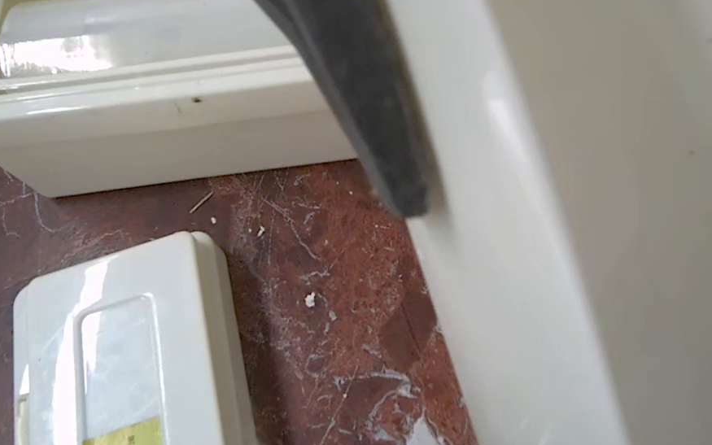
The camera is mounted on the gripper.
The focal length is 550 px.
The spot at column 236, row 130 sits 0.245 meters from the camera.
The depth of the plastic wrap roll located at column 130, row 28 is 0.237 meters.
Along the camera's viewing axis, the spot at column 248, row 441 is 0.241 meters out.
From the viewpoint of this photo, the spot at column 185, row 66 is 0.222 meters away.
